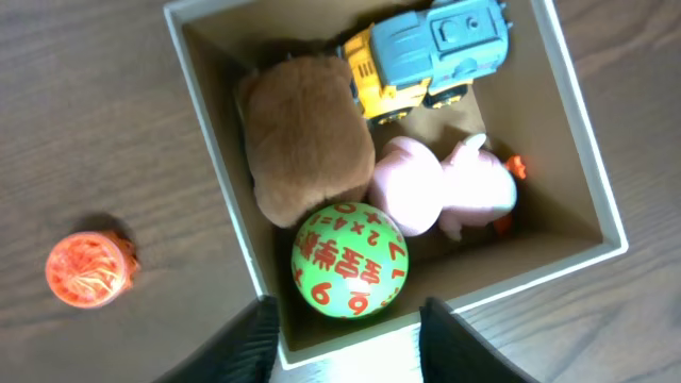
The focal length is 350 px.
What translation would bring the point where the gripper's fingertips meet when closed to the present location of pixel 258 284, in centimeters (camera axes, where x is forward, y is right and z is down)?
(6.9, -4.0, 1.0)

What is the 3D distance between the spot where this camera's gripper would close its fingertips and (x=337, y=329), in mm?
97

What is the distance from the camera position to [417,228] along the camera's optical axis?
219 millimetres

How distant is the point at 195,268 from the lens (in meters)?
0.27

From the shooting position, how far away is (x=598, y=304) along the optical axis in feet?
0.92

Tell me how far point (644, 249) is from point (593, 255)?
0.534ft

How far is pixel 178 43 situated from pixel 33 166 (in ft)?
0.62

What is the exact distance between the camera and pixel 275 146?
0.18 meters

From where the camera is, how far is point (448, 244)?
267 millimetres

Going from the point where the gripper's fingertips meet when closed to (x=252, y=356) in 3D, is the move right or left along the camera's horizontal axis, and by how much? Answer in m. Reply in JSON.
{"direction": "left", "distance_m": 0.019}

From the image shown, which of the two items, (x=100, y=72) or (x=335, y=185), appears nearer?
(x=335, y=185)

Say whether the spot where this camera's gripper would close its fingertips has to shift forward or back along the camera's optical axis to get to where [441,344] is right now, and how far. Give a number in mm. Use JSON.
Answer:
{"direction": "back", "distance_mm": 27}

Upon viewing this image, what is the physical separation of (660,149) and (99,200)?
451 mm

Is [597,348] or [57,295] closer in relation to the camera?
[57,295]

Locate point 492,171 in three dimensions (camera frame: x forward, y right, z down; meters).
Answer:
(0.229, 0.099, -0.014)

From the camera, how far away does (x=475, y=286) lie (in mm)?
187

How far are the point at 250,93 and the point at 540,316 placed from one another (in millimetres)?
276

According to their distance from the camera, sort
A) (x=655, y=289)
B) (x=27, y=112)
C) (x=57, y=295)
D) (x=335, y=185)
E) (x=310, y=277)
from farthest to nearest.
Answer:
1. (x=655, y=289)
2. (x=27, y=112)
3. (x=57, y=295)
4. (x=335, y=185)
5. (x=310, y=277)

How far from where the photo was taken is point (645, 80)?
0.28 m

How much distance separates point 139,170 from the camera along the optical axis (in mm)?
265

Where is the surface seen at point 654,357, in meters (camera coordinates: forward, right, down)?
(0.281, 0.256, 0.136)

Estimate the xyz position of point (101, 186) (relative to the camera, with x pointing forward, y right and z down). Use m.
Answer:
(0.263, -0.186, -0.004)

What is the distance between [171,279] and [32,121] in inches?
6.32

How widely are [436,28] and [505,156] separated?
110 mm

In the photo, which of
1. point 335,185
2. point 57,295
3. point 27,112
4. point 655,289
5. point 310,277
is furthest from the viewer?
point 655,289

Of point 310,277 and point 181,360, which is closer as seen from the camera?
point 310,277

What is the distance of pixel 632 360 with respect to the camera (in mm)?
281
